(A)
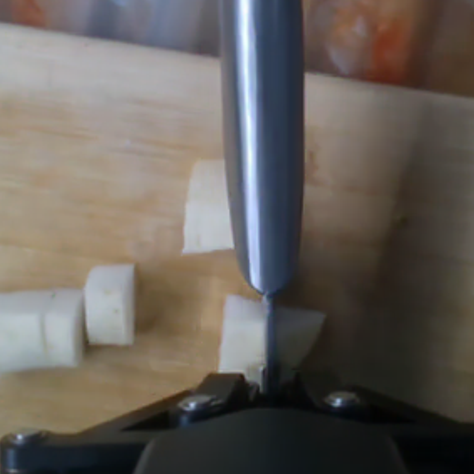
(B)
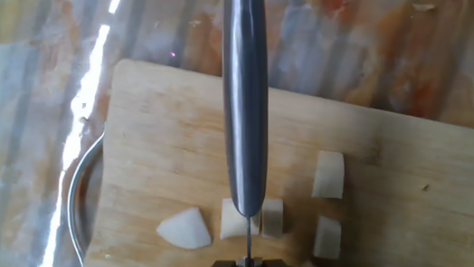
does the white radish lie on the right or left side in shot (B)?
right

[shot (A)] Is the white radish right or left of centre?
left

